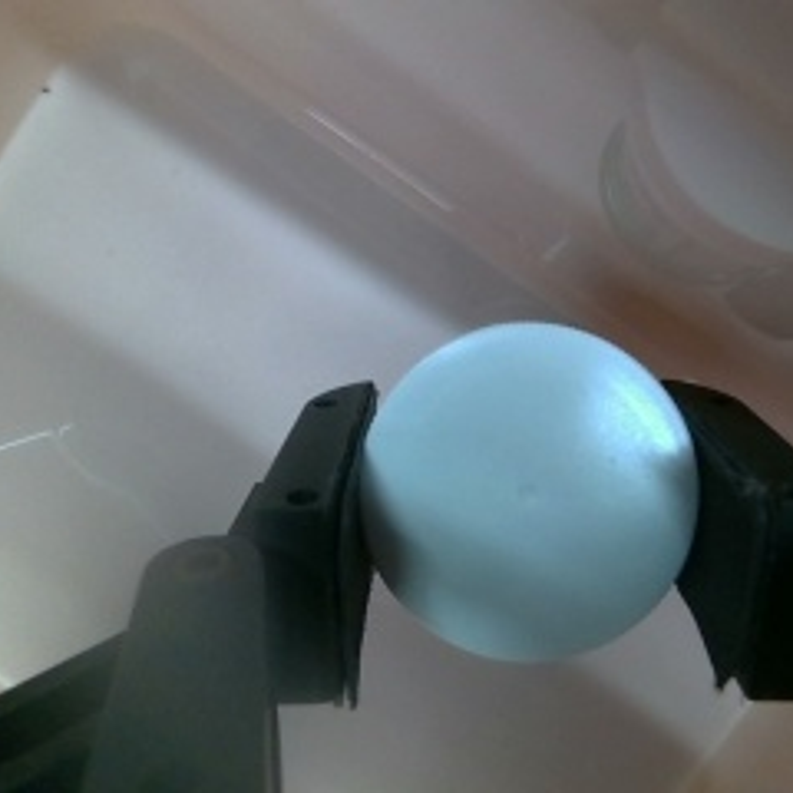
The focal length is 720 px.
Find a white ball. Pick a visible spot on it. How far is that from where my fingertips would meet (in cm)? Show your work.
Where the fingertips would meet: at (508, 437), depth ≈ 11.2 cm
White ball: at (527, 470), depth ≈ 8.3 cm
Ahead = object depth - fingertip depth = 8.3 - 11.2 = -2.9 cm
Right of the fingertips ≈ 0.0 cm
Down from the fingertips ≈ 0.2 cm
Total distance = √(ahead² + right² + down²) = √((-2.9)² + 0.0² + 0.2²) = 2.9 cm
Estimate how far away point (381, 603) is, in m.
0.160
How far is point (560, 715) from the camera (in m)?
0.163
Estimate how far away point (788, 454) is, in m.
0.082
